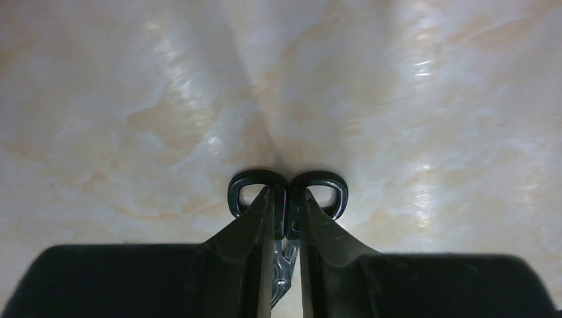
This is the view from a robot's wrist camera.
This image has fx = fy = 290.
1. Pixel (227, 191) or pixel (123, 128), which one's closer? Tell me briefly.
Pixel (123, 128) is nearer.
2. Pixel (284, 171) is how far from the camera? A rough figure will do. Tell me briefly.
14 cm or so.
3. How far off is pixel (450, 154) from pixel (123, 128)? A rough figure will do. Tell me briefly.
I get 15 cm.
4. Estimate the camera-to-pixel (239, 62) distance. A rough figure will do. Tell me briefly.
About 11 cm from the camera.
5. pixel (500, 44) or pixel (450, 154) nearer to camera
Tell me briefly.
Pixel (500, 44) is in front.
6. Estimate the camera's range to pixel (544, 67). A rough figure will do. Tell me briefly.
Maybe 12 cm.
